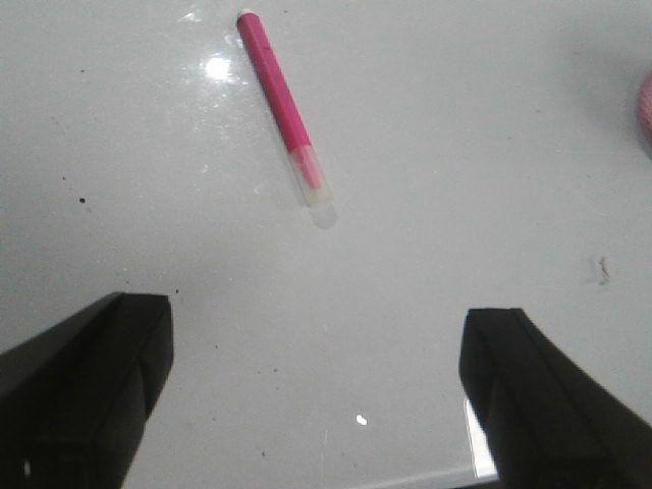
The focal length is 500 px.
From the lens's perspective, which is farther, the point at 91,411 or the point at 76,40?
the point at 76,40

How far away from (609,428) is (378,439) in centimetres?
22.6

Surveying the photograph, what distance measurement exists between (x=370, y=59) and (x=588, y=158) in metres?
0.152

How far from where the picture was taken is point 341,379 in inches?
11.24

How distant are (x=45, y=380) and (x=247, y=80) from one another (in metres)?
0.268

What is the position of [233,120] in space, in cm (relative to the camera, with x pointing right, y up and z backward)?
(-5.8, 6.3, -31.4)

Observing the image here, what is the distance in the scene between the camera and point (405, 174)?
31.1cm

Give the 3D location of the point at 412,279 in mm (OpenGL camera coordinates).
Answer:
(51, -35, -298)

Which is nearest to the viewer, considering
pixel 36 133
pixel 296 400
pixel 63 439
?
pixel 63 439

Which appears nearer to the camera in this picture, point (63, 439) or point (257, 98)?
point (63, 439)

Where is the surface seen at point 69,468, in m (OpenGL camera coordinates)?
(-0.035, -0.034, -0.069)

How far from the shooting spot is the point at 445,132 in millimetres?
318

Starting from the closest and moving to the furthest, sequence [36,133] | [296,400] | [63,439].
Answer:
[63,439] → [296,400] → [36,133]

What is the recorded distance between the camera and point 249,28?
12.21 inches

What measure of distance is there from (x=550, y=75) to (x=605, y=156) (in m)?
0.063

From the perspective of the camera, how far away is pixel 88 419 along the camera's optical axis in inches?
2.89

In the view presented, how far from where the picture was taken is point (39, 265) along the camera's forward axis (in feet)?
0.953

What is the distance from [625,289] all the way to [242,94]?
0.263 meters

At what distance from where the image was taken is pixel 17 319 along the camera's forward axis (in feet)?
0.932

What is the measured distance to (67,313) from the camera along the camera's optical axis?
0.286m

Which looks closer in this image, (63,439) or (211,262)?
(63,439)

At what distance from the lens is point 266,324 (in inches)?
11.41

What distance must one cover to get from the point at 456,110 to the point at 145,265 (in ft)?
0.705
